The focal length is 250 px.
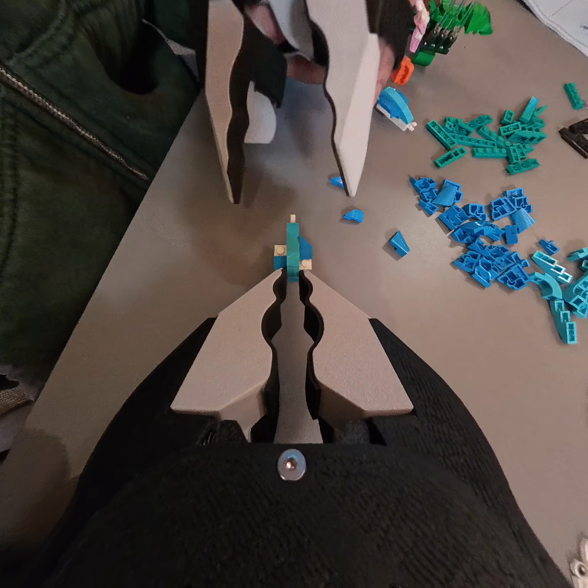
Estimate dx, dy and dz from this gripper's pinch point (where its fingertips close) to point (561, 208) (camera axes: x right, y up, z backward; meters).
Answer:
(0.242, 0.064, -0.070)

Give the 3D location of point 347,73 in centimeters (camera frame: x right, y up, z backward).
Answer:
(2.4, 10.0, -11.2)

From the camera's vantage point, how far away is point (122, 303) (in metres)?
0.163

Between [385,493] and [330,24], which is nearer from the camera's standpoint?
[385,493]

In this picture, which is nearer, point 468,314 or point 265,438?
point 265,438

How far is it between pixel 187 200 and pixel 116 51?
3.87 inches

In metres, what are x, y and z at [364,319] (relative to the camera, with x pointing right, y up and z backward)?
(0.027, -0.010, -0.095)

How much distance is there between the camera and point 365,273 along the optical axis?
18.7 centimetres

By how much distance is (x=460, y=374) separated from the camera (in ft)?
0.571

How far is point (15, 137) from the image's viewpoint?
114mm

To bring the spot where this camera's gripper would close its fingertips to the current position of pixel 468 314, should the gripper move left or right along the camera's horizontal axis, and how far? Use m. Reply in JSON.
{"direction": "right", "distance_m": 0.133}

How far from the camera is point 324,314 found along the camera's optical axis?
0.098m

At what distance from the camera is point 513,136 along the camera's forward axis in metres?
0.234

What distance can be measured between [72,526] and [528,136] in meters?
0.373

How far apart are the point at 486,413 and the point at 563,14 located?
1.581 ft

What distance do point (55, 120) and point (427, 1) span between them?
0.952ft

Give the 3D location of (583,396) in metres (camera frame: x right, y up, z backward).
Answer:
(0.210, -0.074, -0.179)

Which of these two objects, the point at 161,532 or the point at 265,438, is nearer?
the point at 161,532

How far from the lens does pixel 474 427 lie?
60mm

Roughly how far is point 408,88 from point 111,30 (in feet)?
0.805

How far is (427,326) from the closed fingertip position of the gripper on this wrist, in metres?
0.109

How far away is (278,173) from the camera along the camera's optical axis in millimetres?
201

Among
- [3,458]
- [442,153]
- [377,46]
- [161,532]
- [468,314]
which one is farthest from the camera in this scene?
[3,458]

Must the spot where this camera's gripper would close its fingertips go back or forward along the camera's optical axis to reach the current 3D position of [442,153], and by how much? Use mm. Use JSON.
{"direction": "forward", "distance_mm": 72}

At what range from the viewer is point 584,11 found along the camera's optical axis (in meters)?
0.306

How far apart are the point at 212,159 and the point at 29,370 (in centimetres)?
19.1

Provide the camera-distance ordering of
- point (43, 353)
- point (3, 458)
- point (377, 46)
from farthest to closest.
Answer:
point (3, 458)
point (43, 353)
point (377, 46)
